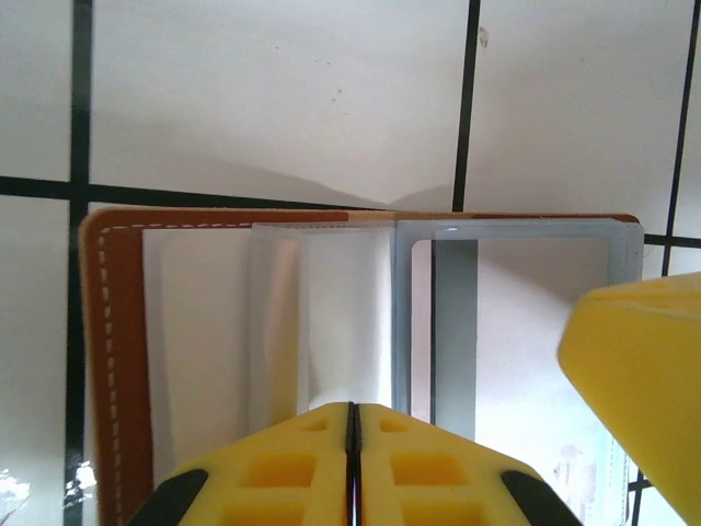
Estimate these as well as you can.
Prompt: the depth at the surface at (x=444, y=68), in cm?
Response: 12.5

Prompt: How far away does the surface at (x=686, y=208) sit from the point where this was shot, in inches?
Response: 6.7

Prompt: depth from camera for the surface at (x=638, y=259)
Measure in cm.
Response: 13.7

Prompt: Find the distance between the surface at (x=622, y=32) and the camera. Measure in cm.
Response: 14.9

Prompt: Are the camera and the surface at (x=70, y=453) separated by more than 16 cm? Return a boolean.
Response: False

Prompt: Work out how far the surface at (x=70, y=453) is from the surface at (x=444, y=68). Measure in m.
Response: 0.139

